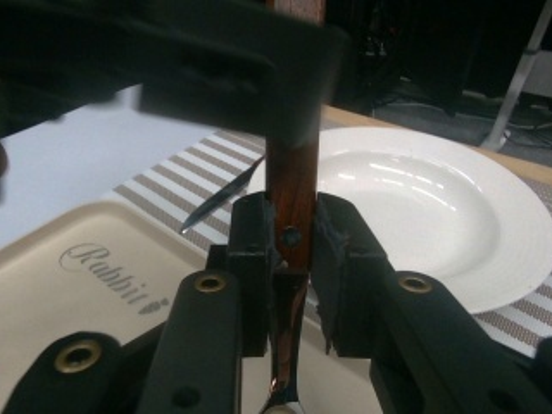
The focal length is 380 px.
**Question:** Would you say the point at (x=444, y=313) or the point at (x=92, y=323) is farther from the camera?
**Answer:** point at (x=92, y=323)

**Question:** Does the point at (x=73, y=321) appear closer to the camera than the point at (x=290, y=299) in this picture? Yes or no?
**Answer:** no

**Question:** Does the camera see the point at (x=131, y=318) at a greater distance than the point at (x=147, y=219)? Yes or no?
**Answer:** no

